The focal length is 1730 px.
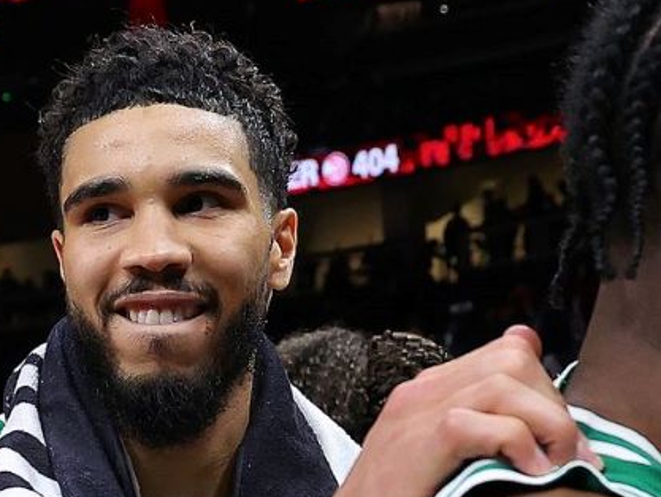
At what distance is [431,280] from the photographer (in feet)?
74.2

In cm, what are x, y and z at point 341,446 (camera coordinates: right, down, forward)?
(2, 29, 253)

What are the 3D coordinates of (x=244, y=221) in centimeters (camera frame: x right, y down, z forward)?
(-12, -4, 237)

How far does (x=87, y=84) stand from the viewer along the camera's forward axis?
2454 mm

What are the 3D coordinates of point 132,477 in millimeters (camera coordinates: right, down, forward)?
(-261, 301, 2289)

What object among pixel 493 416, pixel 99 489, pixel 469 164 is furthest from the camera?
pixel 469 164

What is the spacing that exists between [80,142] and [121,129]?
0.22 ft

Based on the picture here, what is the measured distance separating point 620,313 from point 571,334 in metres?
14.2

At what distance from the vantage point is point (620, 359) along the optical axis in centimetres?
135

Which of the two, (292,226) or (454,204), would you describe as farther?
(454,204)

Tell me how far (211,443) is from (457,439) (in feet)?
3.62

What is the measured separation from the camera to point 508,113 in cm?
2467

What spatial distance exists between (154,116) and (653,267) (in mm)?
1163

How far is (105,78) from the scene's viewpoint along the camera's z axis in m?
2.44

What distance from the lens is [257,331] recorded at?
95.2 inches

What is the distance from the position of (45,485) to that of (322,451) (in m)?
0.47

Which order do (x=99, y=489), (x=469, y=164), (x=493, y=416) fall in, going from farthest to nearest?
1. (x=469, y=164)
2. (x=99, y=489)
3. (x=493, y=416)

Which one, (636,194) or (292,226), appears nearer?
(636,194)

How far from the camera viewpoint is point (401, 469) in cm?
135

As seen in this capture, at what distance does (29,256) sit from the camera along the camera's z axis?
29595 mm

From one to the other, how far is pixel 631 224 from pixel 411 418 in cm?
23

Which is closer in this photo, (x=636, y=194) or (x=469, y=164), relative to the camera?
(x=636, y=194)

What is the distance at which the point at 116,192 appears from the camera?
7.64 feet
